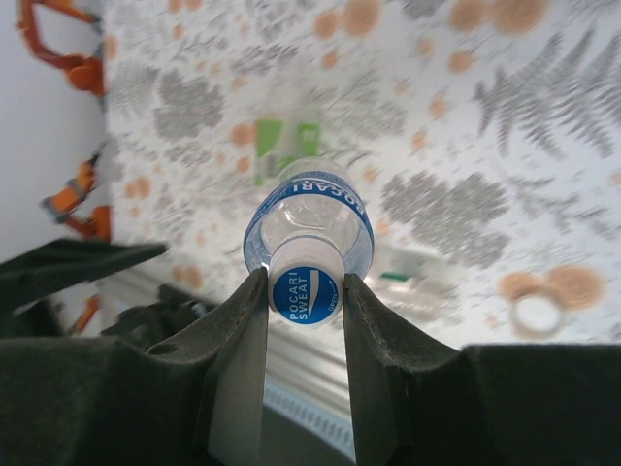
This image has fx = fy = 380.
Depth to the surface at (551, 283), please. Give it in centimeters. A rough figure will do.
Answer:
Approximately 33 centimeters.
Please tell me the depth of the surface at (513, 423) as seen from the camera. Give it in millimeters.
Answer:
The surface at (513, 423) sits about 34 millimeters away.
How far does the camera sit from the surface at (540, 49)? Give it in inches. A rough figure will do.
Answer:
Approximately 12 inches.
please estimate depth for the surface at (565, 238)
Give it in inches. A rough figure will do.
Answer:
It's roughly 13 inches from the lens.
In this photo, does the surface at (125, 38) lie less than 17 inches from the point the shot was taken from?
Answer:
nope
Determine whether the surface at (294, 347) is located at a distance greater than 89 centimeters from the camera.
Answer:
nope
